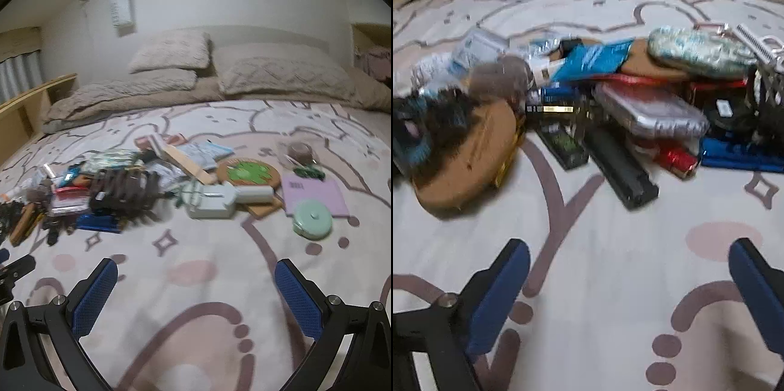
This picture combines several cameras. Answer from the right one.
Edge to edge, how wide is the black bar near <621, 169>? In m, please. 0.02
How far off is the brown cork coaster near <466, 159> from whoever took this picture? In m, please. 0.17
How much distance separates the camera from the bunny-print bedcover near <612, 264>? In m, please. 0.15
